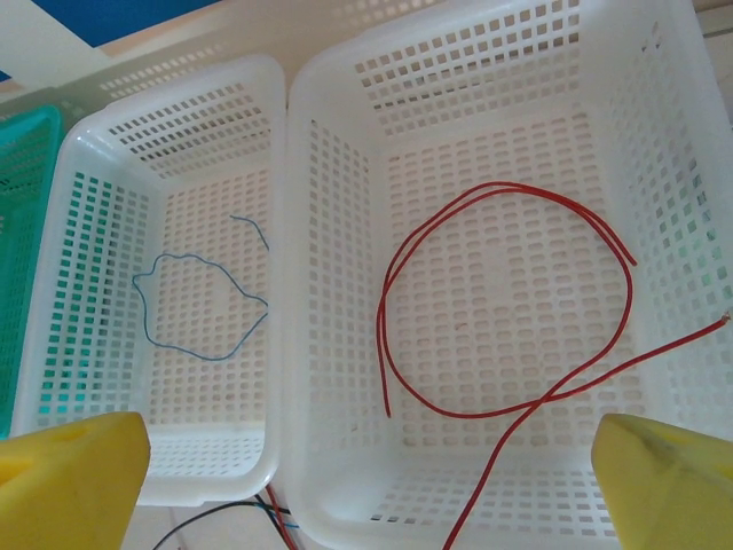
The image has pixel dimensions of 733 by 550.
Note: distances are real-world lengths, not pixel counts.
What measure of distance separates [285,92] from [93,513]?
341mm

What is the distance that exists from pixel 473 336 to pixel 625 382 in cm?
10.7

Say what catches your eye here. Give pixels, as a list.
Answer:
- basketed red cable (504,189)

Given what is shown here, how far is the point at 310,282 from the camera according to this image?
1.050ft

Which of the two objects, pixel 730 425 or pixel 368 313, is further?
pixel 368 313

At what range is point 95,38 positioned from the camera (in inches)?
16.75

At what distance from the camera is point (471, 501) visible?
10.31 inches

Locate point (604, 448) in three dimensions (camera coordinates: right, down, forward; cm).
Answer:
(4.9, 3.6, 9.1)

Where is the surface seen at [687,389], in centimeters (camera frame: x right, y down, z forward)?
(19.3, 6.8, 26.6)

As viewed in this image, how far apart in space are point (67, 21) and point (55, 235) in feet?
0.643

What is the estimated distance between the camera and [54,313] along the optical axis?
417 mm

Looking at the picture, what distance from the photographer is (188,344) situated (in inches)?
17.92

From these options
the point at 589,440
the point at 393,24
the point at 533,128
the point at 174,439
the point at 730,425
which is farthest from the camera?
the point at 174,439

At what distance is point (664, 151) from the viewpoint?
272 mm

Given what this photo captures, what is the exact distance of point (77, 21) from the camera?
15.99 inches

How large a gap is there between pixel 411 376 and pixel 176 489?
18.7cm

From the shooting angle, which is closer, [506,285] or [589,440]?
[589,440]

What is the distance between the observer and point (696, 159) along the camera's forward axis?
240 millimetres
